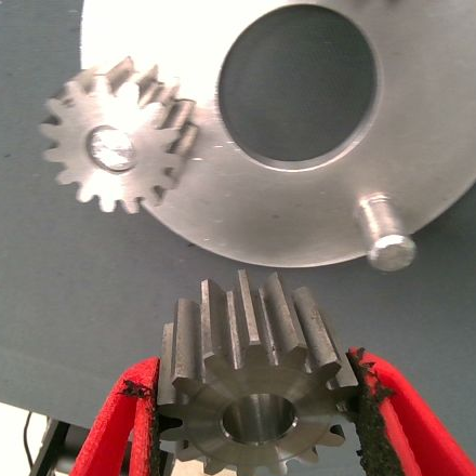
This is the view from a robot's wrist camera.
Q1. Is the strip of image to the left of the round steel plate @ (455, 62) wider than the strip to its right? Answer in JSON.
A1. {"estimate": "yes"}

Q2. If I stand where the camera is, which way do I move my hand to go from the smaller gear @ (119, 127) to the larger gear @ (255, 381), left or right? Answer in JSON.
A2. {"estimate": "right"}

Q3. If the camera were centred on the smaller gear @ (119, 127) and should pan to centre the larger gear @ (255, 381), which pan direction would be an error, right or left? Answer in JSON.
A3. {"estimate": "left"}

